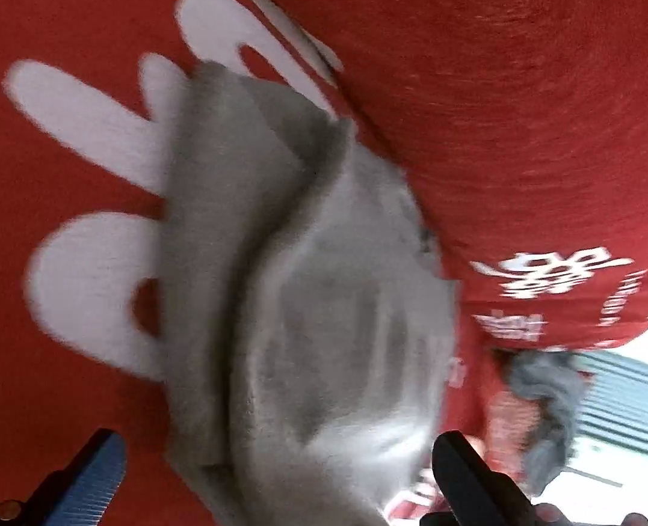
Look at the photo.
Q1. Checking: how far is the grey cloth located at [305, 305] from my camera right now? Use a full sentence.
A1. From the viewpoint of this photo, the grey cloth located at [305, 305] is 7.5 inches away.

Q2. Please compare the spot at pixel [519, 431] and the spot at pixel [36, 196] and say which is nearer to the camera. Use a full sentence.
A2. Measured from the camera, the closer of the spot at pixel [519, 431] and the spot at pixel [36, 196] is the spot at pixel [36, 196].

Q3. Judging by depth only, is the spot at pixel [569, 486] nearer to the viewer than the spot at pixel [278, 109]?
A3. Nope.

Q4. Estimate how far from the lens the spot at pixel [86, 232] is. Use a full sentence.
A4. Seen from the camera, the spot at pixel [86, 232] lies at a depth of 4.2 inches.

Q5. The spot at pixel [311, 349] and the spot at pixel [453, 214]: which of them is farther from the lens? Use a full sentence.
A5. Of the spot at pixel [311, 349] and the spot at pixel [453, 214], the one with the larger depth is the spot at pixel [453, 214].

